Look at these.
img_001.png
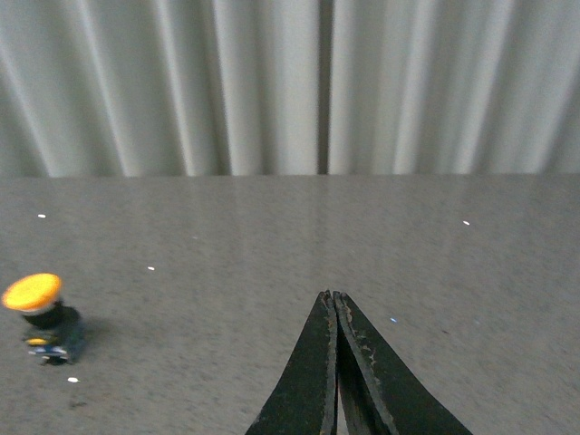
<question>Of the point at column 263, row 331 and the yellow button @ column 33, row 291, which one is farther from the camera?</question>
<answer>The point at column 263, row 331.</answer>
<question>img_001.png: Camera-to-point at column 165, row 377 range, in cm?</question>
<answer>30.1 cm.</answer>
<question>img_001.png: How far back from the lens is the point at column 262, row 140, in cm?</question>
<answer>63.9 cm.</answer>
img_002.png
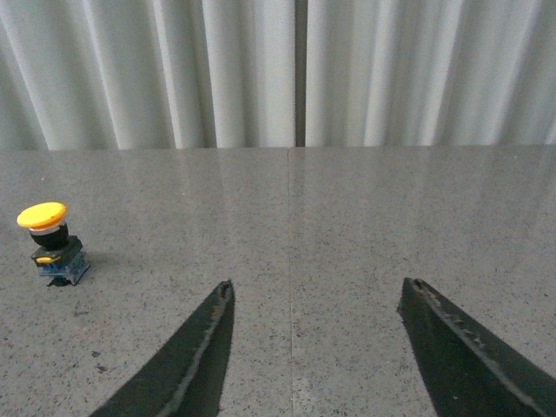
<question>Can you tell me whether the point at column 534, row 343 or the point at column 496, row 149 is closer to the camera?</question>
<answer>The point at column 534, row 343.</answer>
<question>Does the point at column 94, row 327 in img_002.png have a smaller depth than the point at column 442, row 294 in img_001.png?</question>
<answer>Yes.</answer>
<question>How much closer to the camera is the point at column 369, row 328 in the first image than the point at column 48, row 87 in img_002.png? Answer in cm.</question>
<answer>53.6 cm.</answer>
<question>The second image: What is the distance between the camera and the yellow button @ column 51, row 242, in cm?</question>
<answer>31.1 cm.</answer>
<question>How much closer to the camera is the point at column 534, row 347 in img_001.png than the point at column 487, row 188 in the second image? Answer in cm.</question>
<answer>18.3 cm.</answer>
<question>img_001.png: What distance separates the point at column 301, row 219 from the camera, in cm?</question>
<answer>51.4 cm.</answer>
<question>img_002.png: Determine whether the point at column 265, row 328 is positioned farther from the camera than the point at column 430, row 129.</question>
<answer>No.</answer>
